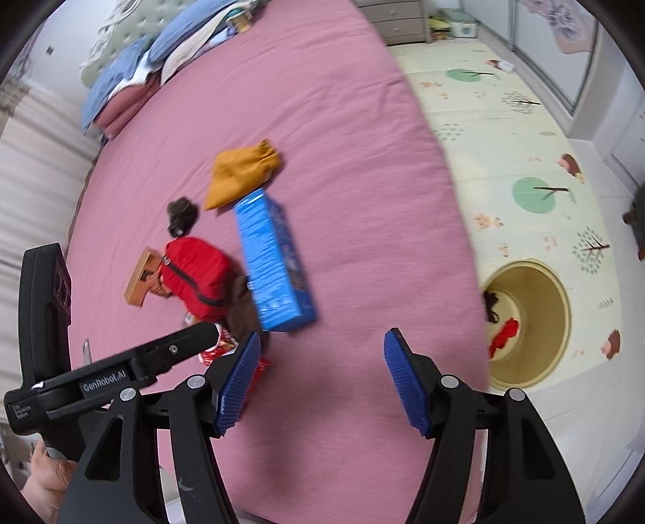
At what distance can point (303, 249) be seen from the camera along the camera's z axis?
309 millimetres

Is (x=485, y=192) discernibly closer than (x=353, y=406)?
No

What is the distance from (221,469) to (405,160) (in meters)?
0.532

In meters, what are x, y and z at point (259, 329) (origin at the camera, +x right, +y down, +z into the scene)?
(-0.075, 0.072, 0.287)

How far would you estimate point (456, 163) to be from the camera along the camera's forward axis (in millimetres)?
761

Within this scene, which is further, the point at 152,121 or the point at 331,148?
the point at 152,121

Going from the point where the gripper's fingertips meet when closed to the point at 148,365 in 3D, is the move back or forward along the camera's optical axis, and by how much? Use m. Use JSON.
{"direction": "back", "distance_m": 0.039}

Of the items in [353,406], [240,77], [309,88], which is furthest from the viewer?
[240,77]

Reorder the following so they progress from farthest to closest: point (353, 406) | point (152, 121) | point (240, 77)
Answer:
point (152, 121)
point (240, 77)
point (353, 406)

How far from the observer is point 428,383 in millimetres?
79

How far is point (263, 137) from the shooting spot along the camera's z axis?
38.7 cm

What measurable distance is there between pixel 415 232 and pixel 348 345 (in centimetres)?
14.8

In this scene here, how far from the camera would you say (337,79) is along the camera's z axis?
1.214 ft

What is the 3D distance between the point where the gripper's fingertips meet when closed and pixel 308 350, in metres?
0.158

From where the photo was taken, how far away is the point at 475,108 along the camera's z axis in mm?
765

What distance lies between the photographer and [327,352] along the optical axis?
26.8cm

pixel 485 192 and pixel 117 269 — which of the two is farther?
pixel 485 192

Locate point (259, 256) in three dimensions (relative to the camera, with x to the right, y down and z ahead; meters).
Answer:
(-0.070, -0.015, 0.272)

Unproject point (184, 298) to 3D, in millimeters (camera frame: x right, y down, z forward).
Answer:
(-207, 43, 330)

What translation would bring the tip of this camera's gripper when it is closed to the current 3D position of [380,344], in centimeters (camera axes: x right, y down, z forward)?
(6.2, 4.3, 12.3)

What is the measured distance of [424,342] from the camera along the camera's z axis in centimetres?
23.8

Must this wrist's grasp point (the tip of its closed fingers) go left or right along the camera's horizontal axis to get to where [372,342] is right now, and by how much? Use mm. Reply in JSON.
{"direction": "right", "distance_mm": 54}

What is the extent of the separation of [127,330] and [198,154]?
44.1cm

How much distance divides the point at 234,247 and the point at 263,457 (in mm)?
304

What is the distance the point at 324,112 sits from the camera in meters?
0.356

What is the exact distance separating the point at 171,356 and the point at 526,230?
96.0 cm

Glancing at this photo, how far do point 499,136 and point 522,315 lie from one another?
0.716 m
